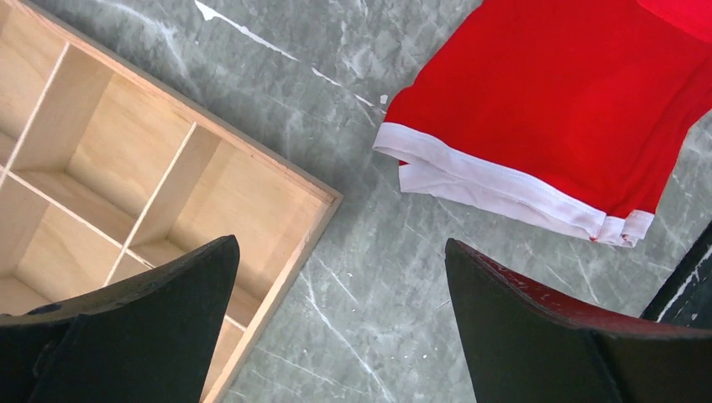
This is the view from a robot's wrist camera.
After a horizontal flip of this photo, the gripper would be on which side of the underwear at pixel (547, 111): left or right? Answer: right
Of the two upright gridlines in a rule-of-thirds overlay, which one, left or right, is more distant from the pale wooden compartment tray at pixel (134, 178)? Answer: right
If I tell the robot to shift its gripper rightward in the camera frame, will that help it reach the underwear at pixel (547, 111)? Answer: yes
